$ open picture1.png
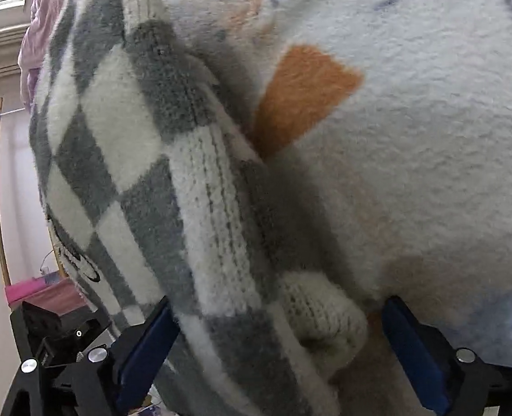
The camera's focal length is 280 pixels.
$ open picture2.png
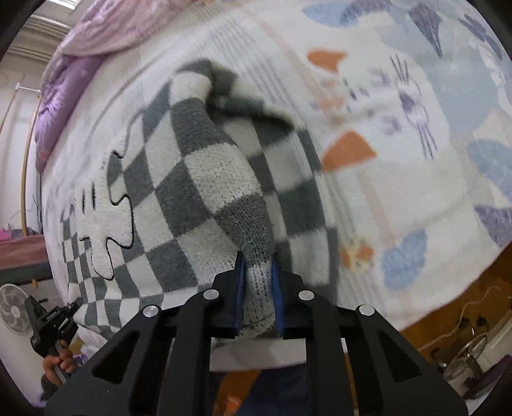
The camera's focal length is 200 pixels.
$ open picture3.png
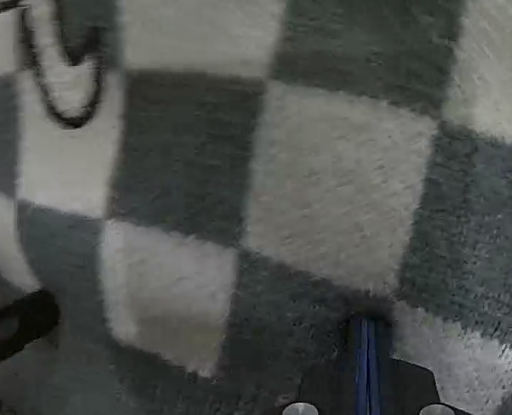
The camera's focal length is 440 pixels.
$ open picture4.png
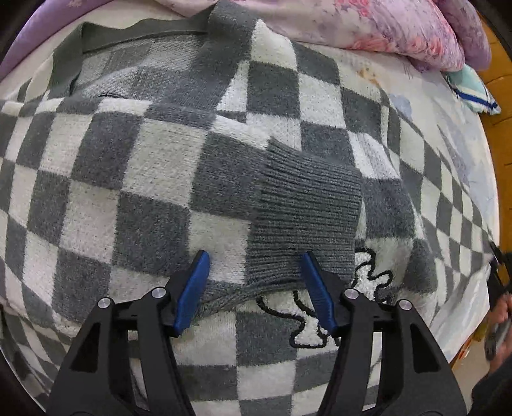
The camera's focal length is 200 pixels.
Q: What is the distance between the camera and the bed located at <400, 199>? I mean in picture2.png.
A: 6.3 inches
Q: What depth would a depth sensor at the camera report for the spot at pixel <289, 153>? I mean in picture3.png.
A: 4.7 inches
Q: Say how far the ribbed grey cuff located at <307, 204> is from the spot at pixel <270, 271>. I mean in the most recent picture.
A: 1.8 inches
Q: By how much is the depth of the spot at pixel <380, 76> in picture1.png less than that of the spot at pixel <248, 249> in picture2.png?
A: 2.0 inches
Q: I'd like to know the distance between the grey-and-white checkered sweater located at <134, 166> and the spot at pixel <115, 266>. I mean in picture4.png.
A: 2.3 inches
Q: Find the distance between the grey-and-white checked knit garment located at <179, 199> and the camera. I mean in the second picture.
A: 6.0 inches
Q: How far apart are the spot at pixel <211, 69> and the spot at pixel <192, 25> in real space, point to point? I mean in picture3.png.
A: 0.6 inches
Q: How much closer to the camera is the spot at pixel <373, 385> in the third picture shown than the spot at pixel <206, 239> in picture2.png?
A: 2.2 inches
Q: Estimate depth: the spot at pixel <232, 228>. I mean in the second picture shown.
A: 5.2 inches
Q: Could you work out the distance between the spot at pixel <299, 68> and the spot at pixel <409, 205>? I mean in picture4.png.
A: 5.9 inches
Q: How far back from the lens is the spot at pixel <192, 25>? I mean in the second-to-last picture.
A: 5.0 inches
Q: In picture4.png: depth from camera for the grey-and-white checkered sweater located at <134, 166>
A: 3.8 inches
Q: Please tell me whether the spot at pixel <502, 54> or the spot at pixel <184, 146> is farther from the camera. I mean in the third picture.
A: the spot at pixel <184, 146>
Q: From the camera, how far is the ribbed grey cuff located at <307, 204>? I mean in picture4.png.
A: 4.7 inches
